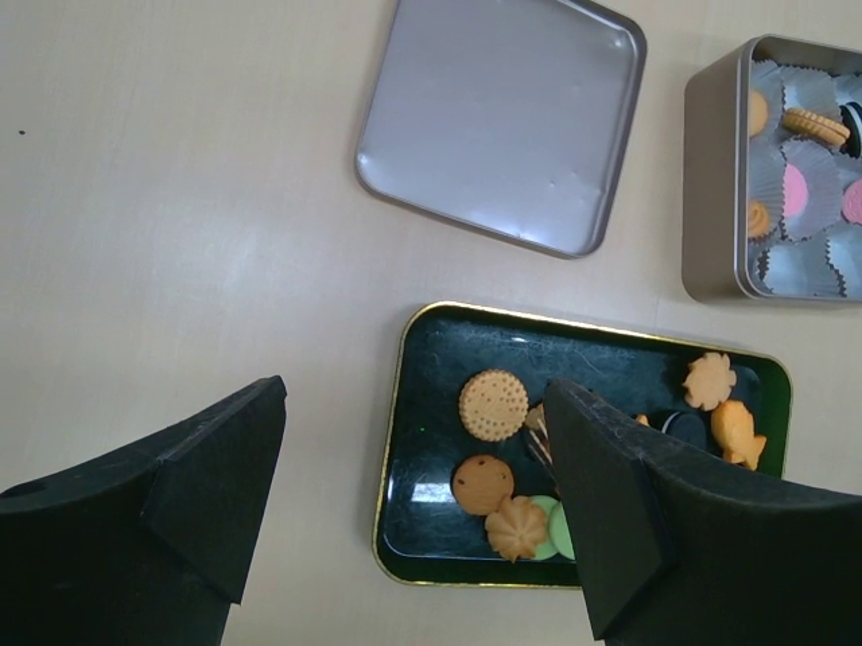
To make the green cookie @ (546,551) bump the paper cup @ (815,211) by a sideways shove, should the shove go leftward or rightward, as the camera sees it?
rightward
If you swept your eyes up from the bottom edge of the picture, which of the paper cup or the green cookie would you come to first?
the green cookie
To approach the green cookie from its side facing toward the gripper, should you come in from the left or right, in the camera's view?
left
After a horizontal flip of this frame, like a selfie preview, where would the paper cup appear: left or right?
left
